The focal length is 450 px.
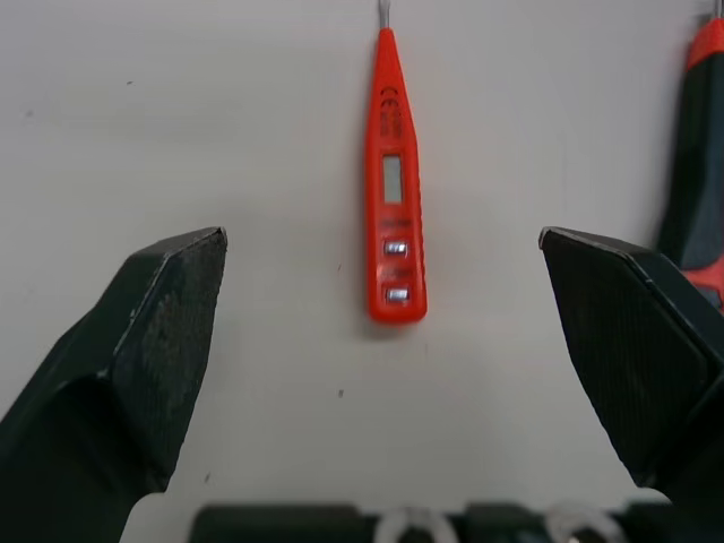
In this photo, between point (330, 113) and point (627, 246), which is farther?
point (330, 113)

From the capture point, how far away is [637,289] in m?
0.066

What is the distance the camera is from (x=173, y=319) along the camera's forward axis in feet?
0.229

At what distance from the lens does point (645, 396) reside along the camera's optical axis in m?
0.066

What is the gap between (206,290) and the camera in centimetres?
8.6

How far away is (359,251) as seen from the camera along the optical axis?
0.141 m

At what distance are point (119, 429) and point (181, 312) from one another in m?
0.020

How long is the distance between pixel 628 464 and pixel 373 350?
0.074 metres

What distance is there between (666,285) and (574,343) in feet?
0.079

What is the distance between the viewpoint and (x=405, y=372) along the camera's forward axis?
129 millimetres

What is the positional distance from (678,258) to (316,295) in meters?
0.118

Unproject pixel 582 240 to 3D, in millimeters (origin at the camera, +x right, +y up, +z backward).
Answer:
(41, 6, -82)

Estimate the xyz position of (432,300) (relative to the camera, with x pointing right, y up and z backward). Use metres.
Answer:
(0.022, -0.009, -0.136)

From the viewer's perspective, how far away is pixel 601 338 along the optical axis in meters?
0.076

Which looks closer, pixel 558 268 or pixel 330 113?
pixel 558 268

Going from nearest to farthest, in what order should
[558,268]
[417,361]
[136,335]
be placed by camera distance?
[136,335]
[558,268]
[417,361]

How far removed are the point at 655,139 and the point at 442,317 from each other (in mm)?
104

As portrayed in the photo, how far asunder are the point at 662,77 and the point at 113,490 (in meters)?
0.206

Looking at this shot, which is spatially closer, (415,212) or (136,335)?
(136,335)

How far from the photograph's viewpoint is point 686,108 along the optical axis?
162 millimetres

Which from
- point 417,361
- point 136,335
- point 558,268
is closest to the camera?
point 136,335

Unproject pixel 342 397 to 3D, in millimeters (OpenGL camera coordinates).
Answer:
(-5, -36, -127)

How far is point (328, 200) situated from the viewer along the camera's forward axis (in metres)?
0.146
